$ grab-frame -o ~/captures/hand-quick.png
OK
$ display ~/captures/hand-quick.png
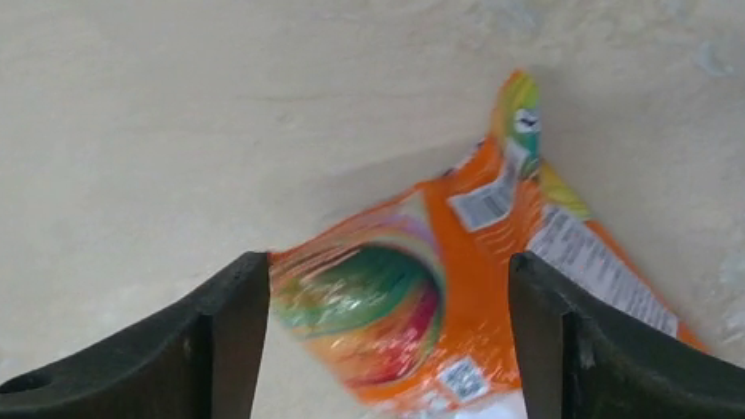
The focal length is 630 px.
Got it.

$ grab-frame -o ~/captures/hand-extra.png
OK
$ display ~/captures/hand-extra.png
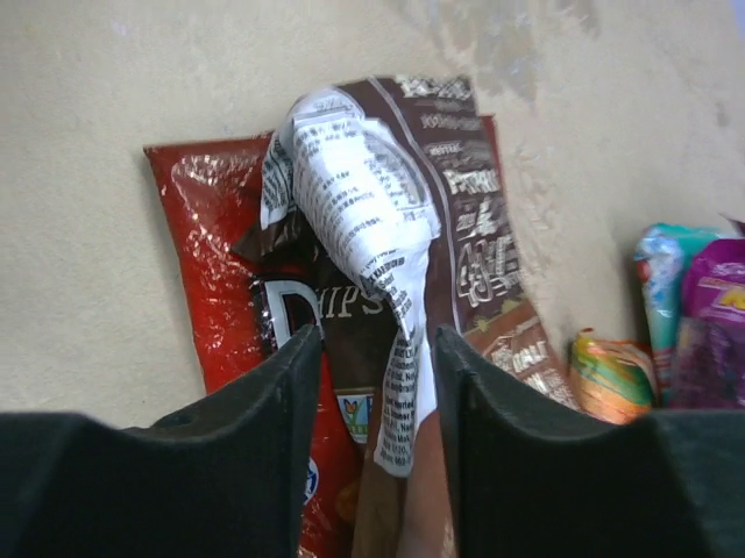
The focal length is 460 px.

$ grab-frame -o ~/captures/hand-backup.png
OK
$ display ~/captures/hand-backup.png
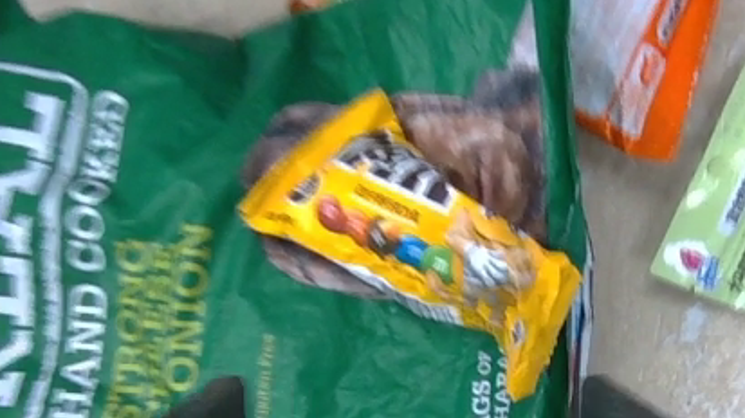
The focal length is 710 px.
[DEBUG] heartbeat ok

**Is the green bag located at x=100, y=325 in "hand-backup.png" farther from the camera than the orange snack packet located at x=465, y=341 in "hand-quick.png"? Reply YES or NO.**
YES

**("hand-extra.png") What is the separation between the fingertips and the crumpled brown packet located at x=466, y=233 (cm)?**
6.3 cm

